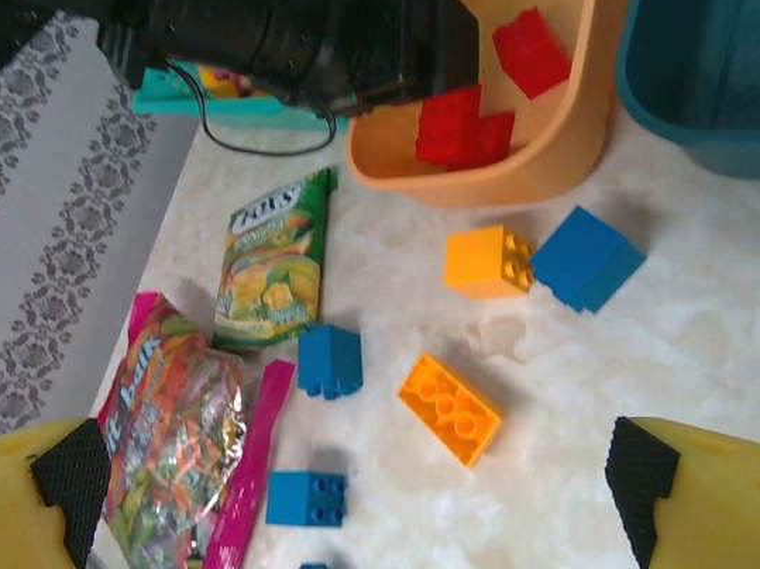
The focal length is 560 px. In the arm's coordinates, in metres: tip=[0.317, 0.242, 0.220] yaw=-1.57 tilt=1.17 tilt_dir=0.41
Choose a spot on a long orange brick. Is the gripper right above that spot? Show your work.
Long orange brick: pixel (449, 410)
Where the gripper would land: (713, 518)
Offset right in the picture ~ -0.110 m
Offset up in the picture ~ 0.061 m
Picture right, in the arm's axes = (cos(yaw), sin(yaw)) = (cos(-1.57), sin(-1.57)) = (0.001, -1.000)
Picture up, in the arm's axes = (-sin(yaw), cos(yaw)) = (1.000, 0.001)
Move = offset right * picture right + offset up * picture up = -0.110 * (0.001, -1.000) + 0.061 * (1.000, 0.001) = (0.061, 0.110) m
Goal = tip + move = (0.317, 0.242) + (0.061, 0.110) = (0.378, 0.352) m
Length of the move = sqrt(0.061**2 + 0.110**2) = 0.126 m
Lined up (within 0.02 m)? 0.126 >= 0.02, so no
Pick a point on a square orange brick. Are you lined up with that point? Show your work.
Square orange brick: pixel (487, 259)
Where the gripper would land: (713, 518)
Offset right in the picture ~ -0.063 m
Offset up in the picture ~ 0.131 m
Picture right, in the arm's axes = (cos(yaw), sin(yaw)) = (cos(-1.57), sin(-1.57)) = (0.001, -1.000)
Picture up, in the arm's axes = (-sin(yaw), cos(yaw)) = (1.000, 0.001)
Move = offset right * picture right + offset up * picture up = -0.063 * (0.001, -1.000) + 0.131 * (1.000, 0.001) = (0.131, 0.063) m
Goal = tip + move = (0.317, 0.242) + (0.131, 0.063) = (0.448, 0.305) m
Length of the move = sqrt(0.131**2 + 0.063**2) = 0.145 m
Lined up (within 0.02 m)? 0.145 >= 0.02, so no
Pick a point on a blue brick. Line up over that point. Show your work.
Blue brick: pixel (585, 257)
Where the gripper would land: (713, 518)
Offset right in the picture ~ -0.012 m
Offset up in the picture ~ 0.113 m
Picture right, in the arm's axes = (cos(yaw), sin(yaw)) = (cos(-1.57), sin(-1.57)) = (0.001, -1.000)
Picture up, in the arm's axes = (-sin(yaw), cos(yaw)) = (1.000, 0.001)
Move = offset right * picture right + offset up * picture up = -0.012 * (0.001, -1.000) + 0.113 * (1.000, 0.001) = (0.113, 0.012) m
Goal = tip + move = (0.317, 0.242) + (0.113, 0.012) = (0.430, 0.254) m
Length of the move = sqrt(0.113**2 + 0.012**2) = 0.114 m
Lined up to begin with (within 0.02 m)? 0.114 >= 0.02, so no
